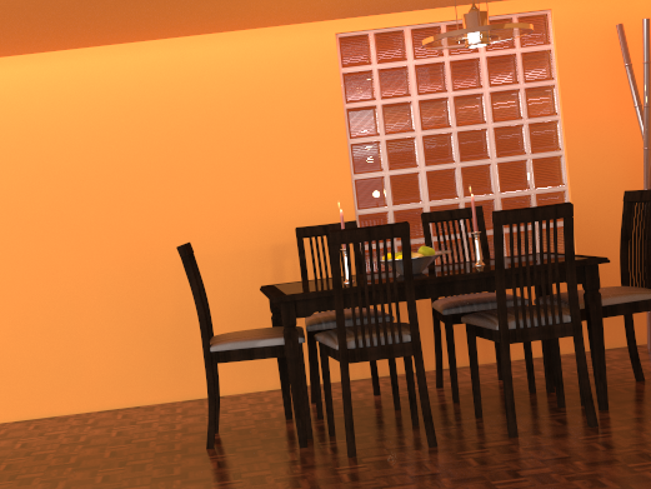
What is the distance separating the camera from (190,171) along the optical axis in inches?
214

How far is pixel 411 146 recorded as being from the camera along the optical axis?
5.59 m

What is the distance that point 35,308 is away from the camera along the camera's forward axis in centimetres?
535

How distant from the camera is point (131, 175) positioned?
5.40 meters

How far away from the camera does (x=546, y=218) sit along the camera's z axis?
3.94m

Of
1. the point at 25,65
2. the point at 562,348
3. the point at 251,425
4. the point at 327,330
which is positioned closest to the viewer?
the point at 327,330

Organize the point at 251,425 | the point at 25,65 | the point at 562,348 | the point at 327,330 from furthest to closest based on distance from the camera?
the point at 562,348
the point at 25,65
the point at 251,425
the point at 327,330

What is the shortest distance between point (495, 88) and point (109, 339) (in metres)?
2.29

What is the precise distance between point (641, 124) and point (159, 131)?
7.57ft

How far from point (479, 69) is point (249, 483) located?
2757 millimetres

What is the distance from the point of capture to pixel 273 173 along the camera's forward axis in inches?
216

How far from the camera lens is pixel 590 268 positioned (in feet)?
13.9

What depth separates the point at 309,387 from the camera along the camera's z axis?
5485 millimetres

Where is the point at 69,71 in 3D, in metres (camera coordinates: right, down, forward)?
(-1.25, -0.84, 5.35)

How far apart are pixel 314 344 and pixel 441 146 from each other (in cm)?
147

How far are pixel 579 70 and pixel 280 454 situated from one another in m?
2.70

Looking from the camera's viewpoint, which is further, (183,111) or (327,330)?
(183,111)

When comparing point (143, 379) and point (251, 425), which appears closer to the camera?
point (251, 425)

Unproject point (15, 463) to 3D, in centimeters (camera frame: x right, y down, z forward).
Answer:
(-125, 88, 435)

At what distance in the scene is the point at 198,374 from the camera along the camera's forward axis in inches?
215

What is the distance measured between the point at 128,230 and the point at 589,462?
2.70 meters

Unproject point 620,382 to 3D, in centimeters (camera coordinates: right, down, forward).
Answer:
(124, 58, 480)

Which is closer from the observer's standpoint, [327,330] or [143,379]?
[327,330]
